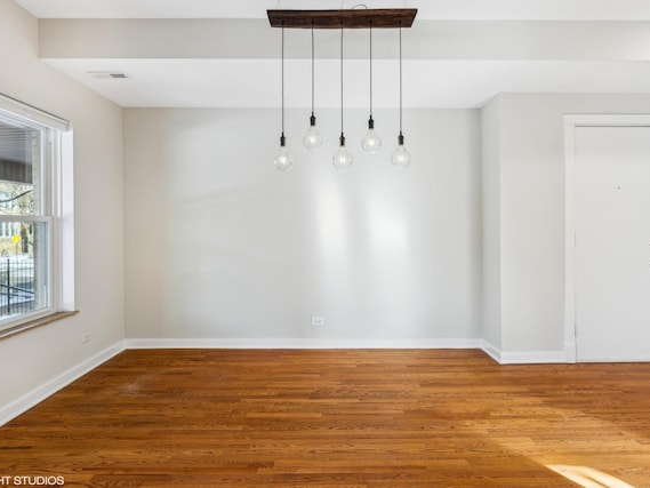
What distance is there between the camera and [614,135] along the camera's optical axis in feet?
12.6

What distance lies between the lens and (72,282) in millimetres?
3592

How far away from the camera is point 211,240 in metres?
4.46

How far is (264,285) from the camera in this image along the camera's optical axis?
4461 millimetres

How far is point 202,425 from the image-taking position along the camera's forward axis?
273cm

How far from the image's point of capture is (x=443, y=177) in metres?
4.36

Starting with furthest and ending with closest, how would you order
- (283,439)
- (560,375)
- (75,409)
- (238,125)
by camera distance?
(238,125) > (560,375) > (75,409) > (283,439)

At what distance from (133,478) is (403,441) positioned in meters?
1.52

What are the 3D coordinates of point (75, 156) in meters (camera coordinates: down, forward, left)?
(-0.76, 3.61, 2.15)

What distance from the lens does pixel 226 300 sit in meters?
4.47

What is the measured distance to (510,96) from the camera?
151 inches

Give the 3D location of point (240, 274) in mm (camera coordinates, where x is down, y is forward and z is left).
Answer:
(334, 4462, 911)

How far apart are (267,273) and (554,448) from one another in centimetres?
300

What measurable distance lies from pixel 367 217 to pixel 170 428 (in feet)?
8.82

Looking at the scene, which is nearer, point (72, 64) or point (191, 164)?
point (72, 64)

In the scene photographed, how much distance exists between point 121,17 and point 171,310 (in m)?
2.78

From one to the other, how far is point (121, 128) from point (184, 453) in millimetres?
3440

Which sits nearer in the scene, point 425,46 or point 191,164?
point 425,46

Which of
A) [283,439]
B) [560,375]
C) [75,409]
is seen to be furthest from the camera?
[560,375]

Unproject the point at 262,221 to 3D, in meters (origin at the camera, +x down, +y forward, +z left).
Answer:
(-0.25, 4.44, 0.68)

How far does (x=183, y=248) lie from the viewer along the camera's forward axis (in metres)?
4.47

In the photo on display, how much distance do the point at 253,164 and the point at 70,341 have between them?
2.36 m
